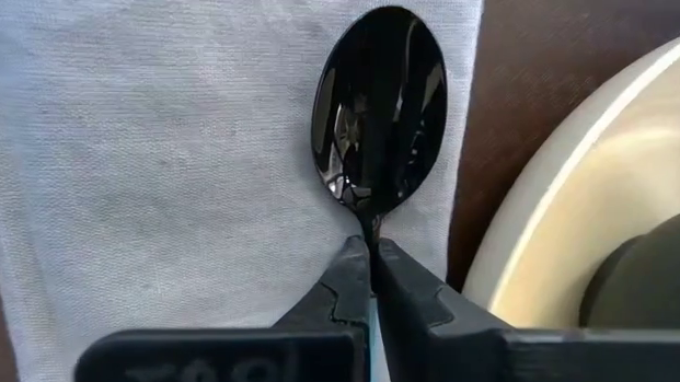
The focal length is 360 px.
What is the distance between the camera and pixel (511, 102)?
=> about 128mm
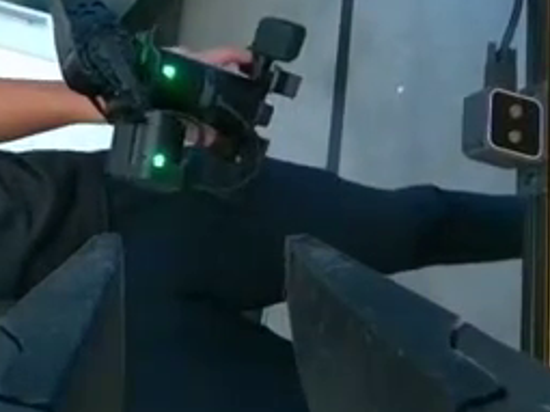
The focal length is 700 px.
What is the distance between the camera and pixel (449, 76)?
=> about 2029mm
